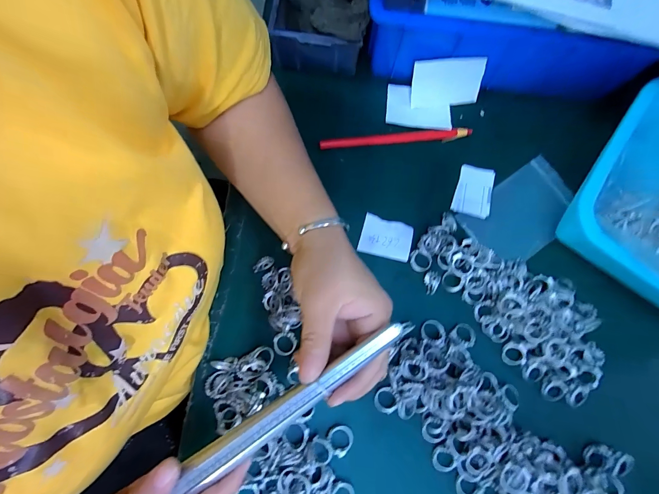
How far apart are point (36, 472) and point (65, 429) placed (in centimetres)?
2.2

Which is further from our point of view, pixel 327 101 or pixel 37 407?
pixel 327 101

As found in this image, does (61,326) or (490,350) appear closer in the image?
(61,326)

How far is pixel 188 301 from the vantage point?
0.711 ft

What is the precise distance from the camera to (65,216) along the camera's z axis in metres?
0.132

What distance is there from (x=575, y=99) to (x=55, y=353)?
50.0cm

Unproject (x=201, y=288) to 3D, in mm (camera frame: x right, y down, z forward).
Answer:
(-90, 29, 224)

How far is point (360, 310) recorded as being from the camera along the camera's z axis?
224 millimetres

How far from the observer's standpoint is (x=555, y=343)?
0.296 meters

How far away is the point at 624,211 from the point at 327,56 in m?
0.346

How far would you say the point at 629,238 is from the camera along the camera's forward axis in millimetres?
331

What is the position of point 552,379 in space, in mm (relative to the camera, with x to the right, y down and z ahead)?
(212, 126, 303)

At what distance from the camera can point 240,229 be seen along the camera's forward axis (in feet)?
1.075

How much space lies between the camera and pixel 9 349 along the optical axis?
135mm

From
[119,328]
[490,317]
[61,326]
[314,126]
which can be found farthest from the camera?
[314,126]

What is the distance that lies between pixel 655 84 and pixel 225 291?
44.6 centimetres

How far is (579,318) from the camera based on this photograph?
31.2 centimetres

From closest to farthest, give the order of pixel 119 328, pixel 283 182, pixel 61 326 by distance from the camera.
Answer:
pixel 61 326
pixel 119 328
pixel 283 182

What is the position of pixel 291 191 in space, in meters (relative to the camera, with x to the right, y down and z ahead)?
(-0.031, -0.045, 0.258)

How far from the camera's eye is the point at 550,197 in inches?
13.62

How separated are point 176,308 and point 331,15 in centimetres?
32.0

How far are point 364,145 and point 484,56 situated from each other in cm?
14.8

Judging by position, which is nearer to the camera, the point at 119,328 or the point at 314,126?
the point at 119,328
